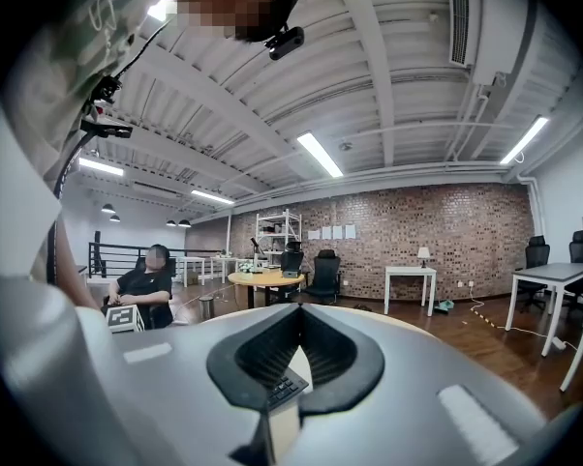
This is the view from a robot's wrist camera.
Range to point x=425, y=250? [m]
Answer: 1.88
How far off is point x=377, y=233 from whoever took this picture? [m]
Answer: 2.63
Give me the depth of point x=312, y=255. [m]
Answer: 3.38
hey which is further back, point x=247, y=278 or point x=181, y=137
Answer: point x=181, y=137
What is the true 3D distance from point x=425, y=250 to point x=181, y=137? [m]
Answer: 4.66
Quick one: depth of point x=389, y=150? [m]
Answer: 1.82
